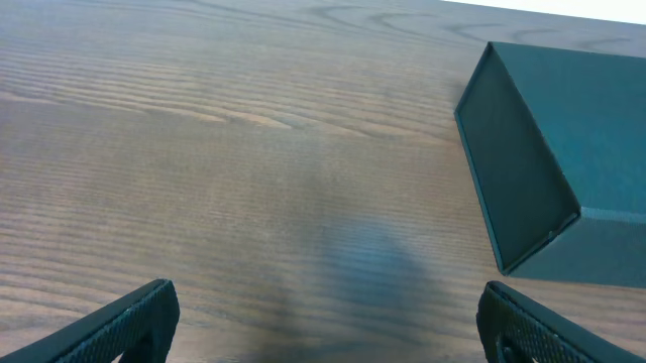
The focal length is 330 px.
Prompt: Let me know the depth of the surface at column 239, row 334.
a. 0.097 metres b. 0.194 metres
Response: b

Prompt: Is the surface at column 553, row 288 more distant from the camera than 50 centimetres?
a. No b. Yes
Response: a

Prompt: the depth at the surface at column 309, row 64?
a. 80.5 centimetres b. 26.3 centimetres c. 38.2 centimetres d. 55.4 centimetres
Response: c

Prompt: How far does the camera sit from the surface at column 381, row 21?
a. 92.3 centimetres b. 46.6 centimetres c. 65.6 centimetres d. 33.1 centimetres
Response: b

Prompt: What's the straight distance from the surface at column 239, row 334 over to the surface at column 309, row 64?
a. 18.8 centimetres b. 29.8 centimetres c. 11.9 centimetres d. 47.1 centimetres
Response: b

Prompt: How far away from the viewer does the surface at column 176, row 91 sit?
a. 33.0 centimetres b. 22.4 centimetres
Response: a

